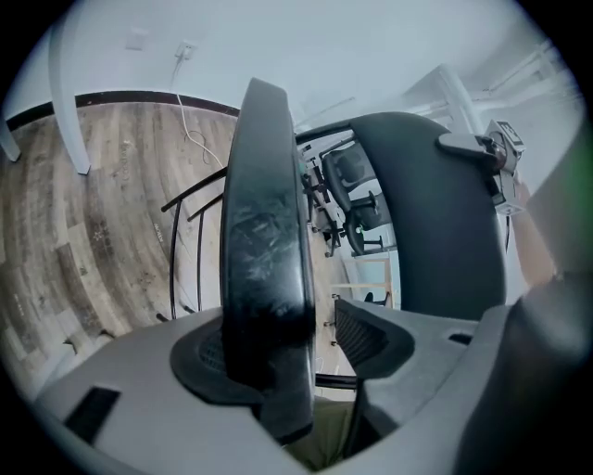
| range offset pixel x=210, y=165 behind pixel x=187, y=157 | 11.9 centimeters |
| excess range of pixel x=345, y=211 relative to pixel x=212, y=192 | 45.1 centimeters |
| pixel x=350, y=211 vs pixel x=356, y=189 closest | Pixel x=350, y=211 |
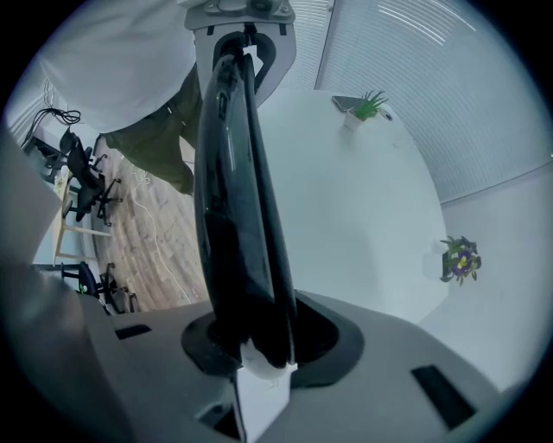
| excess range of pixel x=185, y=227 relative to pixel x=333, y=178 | 78.0 centimeters |
